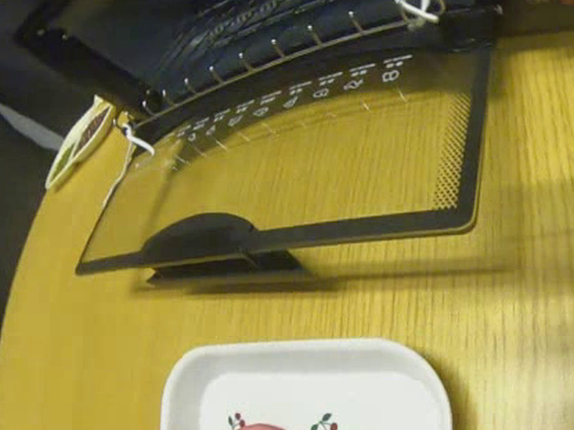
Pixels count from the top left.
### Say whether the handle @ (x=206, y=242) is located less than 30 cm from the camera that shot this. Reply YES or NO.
YES

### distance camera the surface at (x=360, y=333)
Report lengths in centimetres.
I'd say 18.7 cm.

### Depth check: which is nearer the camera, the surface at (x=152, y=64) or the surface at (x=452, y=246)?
The surface at (x=452, y=246), by the look of it.

